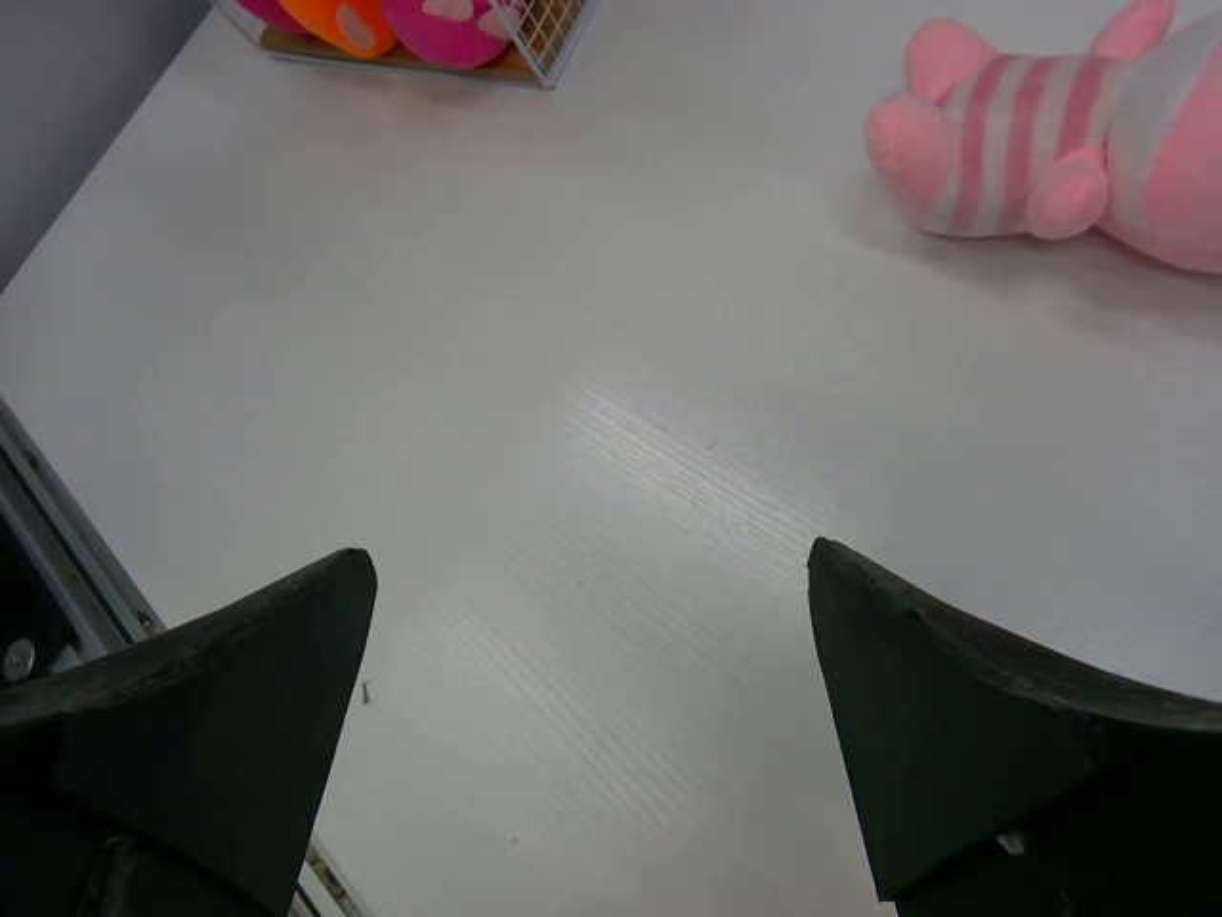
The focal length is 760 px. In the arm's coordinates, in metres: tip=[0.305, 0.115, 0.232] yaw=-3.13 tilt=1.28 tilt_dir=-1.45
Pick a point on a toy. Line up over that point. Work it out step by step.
Toy: at (451, 33)
Where the gripper would land: (777, 675)
Gap right in the picture ≈ -0.145 m
Gap up in the picture ≈ 0.372 m
Picture right, in the arm's axes = (cos(yaw), sin(yaw)) = (cos(-3.13), sin(-3.13)) = (-1.000, -0.012)
Picture up, in the arm's axes = (-sin(yaw), cos(yaw)) = (0.012, -1.000)
Move = gap right × picture right + gap up × picture up = -0.145 × (-1.000, -0.012) + 0.372 × (0.012, -1.000) = (0.149, -0.370) m
New position = tip + move = (0.305, 0.115) + (0.149, -0.370) = (0.454, -0.255) m
Distance to move = √(0.149² + (-0.370)²) = 0.399 m
Lined up before the move (within 0.02 m)? 0.399 ≥ 0.02, so no
